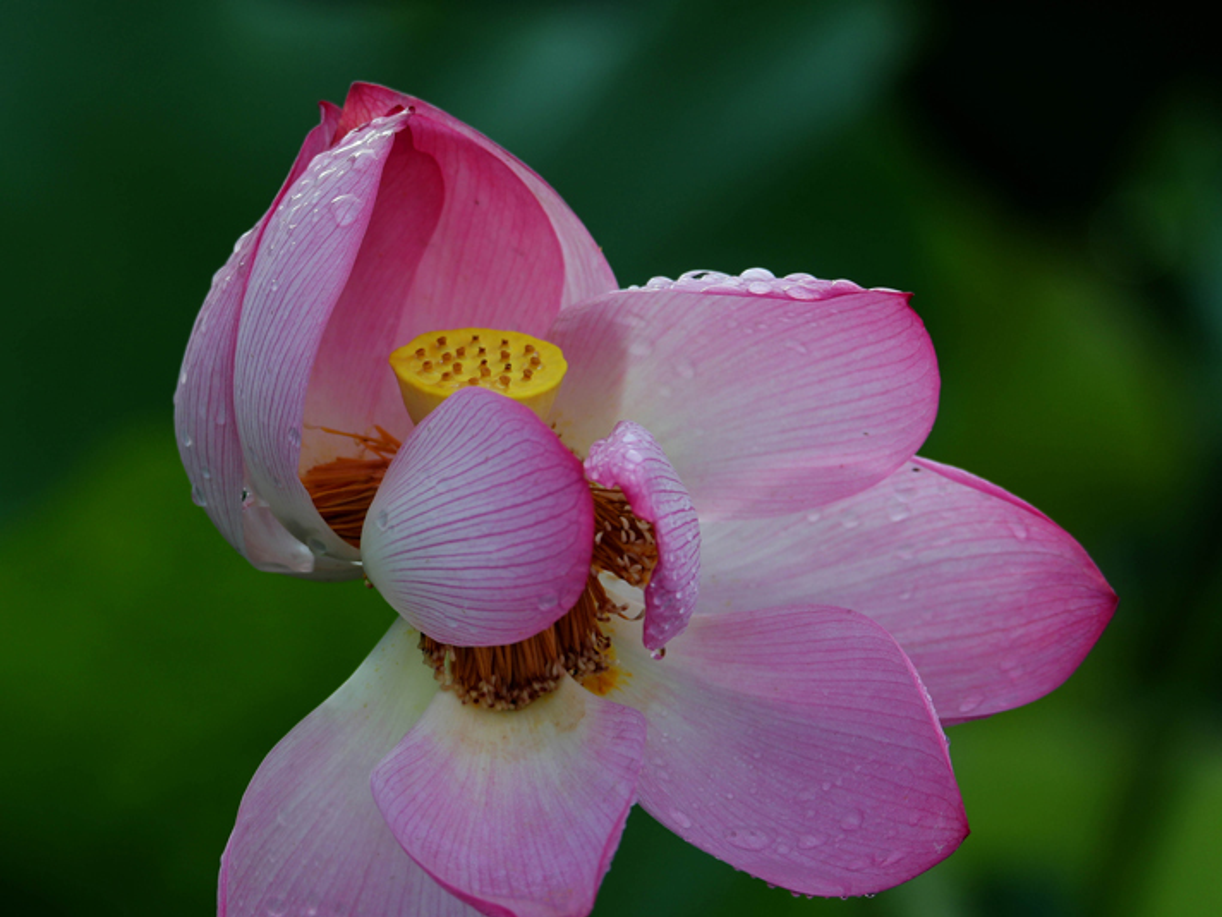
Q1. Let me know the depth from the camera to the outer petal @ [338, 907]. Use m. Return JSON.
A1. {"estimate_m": 0.396}

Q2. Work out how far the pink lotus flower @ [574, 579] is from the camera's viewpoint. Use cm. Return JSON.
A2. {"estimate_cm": 37.8}

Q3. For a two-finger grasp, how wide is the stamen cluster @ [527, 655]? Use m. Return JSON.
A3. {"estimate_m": 0.061}

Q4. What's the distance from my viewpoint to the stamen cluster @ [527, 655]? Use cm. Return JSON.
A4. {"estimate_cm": 41.4}

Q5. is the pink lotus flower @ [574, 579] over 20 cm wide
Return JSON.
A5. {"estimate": false}

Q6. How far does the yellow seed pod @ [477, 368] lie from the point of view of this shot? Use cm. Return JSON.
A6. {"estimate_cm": 40.9}

